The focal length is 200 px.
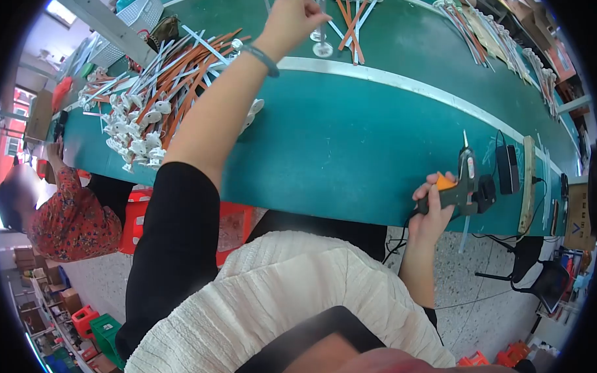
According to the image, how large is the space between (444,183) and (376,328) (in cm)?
24.4

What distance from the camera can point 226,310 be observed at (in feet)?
0.424

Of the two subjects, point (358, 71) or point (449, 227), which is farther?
point (358, 71)

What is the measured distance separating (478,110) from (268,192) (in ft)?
1.929

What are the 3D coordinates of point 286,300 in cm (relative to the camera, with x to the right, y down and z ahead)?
(-1.2, 11.5, 17.9)

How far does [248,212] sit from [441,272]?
1.231 meters

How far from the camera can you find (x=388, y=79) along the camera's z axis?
370mm

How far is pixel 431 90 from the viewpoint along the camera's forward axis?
366 millimetres

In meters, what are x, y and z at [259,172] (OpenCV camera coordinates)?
(-0.078, -0.027, 0.393)

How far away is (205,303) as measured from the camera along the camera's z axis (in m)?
0.127

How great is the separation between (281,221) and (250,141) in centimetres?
23.3

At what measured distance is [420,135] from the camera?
1.190 feet

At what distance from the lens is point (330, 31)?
393 mm

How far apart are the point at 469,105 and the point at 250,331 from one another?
611 mm

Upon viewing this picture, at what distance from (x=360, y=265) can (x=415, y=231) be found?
13.9 cm

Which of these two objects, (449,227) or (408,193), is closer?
(449,227)

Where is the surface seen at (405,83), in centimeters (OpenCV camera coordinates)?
(24.4, -23.4, 36.9)

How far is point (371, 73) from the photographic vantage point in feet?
1.230

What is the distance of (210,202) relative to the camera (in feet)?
0.815

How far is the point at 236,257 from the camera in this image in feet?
0.640
